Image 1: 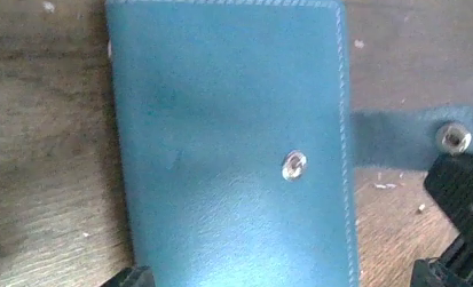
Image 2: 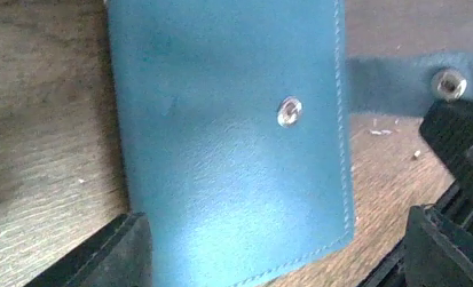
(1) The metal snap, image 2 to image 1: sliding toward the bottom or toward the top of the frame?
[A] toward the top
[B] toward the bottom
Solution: [B]
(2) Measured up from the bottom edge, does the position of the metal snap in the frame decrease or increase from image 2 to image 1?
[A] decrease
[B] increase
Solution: [A]
